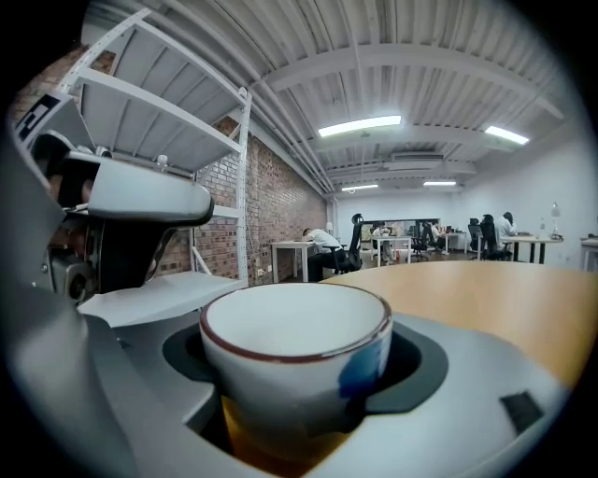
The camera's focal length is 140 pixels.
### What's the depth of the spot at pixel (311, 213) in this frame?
Approx. 3.7 meters.

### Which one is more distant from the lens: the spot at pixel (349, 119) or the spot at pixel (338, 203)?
The spot at pixel (338, 203).

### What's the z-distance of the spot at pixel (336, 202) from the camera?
Approx. 4.6 meters.

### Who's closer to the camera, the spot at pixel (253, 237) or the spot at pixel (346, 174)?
The spot at pixel (253, 237).

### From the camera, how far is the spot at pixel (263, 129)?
Approx. 1.8 meters.

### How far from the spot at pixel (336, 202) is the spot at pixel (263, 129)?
Approx. 3.3 meters.

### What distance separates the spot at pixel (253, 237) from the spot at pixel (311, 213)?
Approx. 2.3 meters.

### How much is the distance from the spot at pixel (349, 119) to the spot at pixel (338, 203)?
Approx. 2.8 meters.

